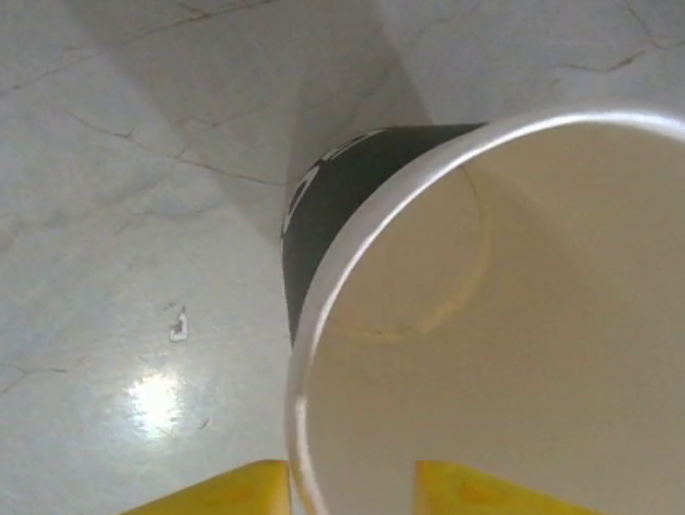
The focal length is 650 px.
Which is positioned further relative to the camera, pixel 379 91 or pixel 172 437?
pixel 172 437

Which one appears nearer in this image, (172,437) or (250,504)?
(250,504)

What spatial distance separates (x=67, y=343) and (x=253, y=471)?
133 mm

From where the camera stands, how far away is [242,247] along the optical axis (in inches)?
7.76

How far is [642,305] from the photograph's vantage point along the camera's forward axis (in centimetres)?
13.2

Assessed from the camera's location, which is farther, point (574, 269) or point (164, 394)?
point (164, 394)

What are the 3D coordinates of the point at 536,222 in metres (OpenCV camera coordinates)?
(0.049, -0.009, 0.163)

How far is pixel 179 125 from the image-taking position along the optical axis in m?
0.183

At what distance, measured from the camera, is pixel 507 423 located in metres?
0.153

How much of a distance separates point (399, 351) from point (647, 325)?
0.261ft

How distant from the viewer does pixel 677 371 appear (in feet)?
0.407

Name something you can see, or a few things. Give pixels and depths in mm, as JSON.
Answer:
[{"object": "paper cup", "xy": [556, 365], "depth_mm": 154}]

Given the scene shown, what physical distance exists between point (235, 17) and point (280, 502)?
13.6 centimetres

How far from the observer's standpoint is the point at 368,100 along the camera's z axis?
0.189 m

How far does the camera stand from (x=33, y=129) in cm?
17.7

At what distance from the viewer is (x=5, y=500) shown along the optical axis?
0.696 feet

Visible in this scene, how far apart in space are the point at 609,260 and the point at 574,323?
0.070 ft

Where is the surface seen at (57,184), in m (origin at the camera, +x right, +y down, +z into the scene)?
(-0.080, -0.021, 0.182)
